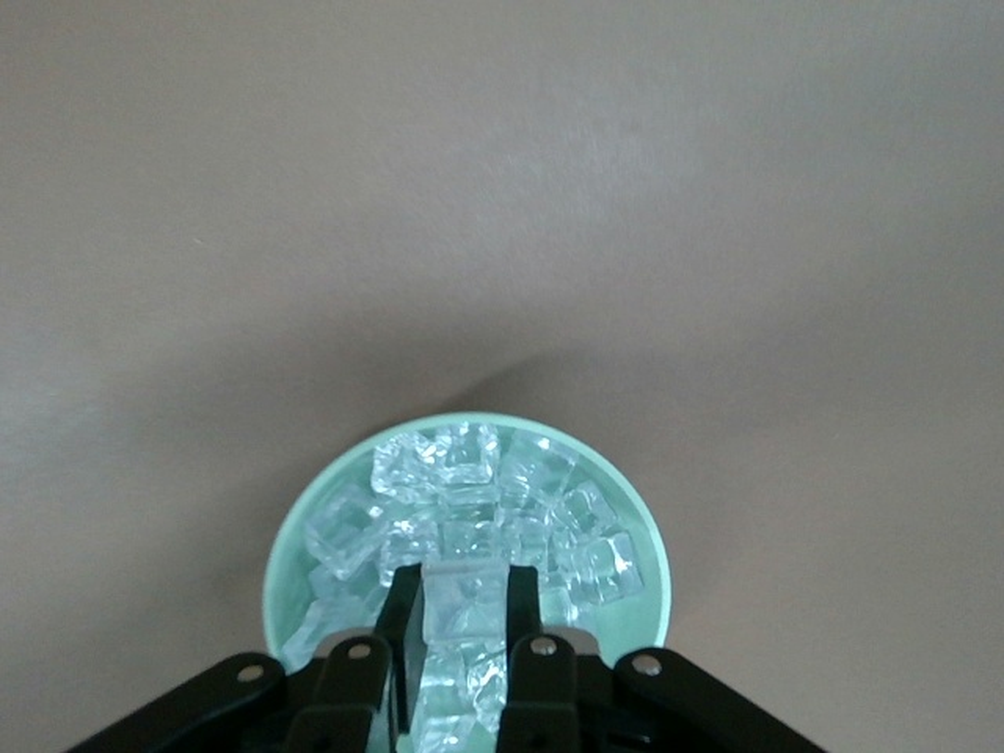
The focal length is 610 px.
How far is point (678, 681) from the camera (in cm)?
10.4
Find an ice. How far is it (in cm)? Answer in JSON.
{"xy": [342, 532], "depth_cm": 21.1}
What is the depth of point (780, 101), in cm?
23.0
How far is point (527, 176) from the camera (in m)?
0.228
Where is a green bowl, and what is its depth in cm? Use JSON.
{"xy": [632, 623], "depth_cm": 21.1}
